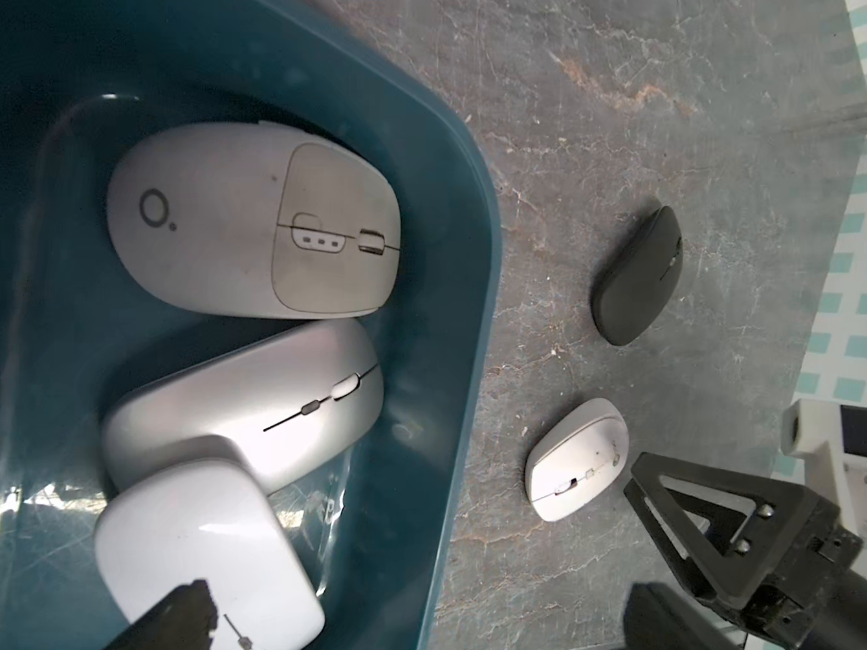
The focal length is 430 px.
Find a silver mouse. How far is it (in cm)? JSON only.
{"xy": [248, 406], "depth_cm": 16.1}
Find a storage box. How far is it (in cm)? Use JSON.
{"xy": [462, 367], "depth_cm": 17.7}
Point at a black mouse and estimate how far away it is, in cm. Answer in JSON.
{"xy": [636, 277], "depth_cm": 30.7}
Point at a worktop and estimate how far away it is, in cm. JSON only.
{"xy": [659, 92], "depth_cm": 32.4}
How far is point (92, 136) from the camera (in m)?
0.144
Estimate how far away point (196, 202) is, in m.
0.138
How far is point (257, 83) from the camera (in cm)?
14.6
